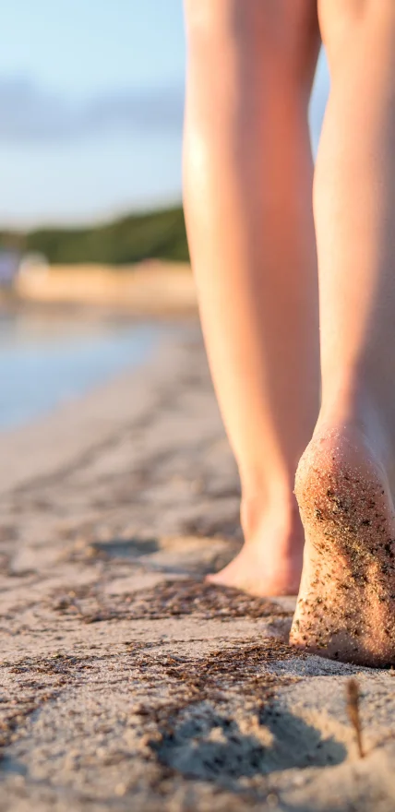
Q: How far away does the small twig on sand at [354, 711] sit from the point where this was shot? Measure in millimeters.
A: 926 mm
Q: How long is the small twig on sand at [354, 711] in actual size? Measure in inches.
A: 2.0 in
